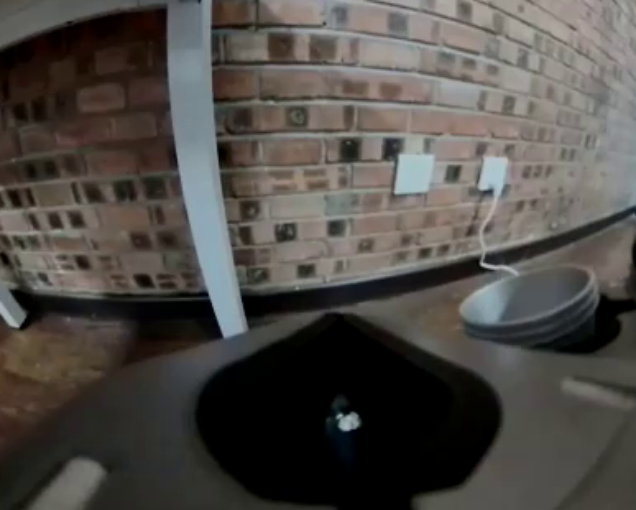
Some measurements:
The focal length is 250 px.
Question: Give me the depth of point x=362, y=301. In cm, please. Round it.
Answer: 67 centimeters

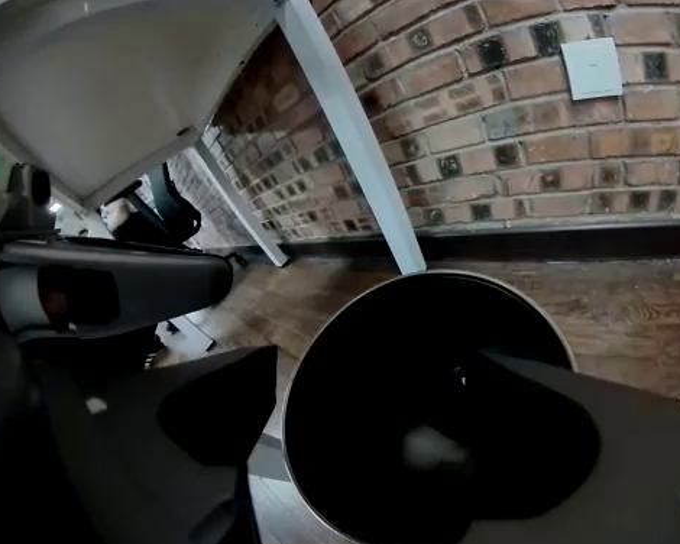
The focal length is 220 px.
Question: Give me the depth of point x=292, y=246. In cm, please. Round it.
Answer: 97 centimeters

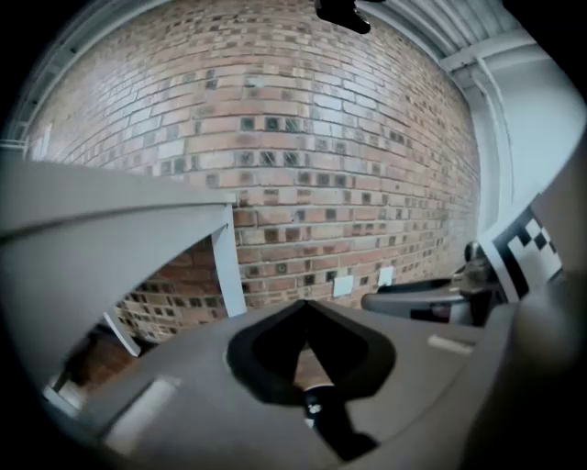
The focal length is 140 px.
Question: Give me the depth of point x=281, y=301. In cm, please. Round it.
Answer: 49 centimeters

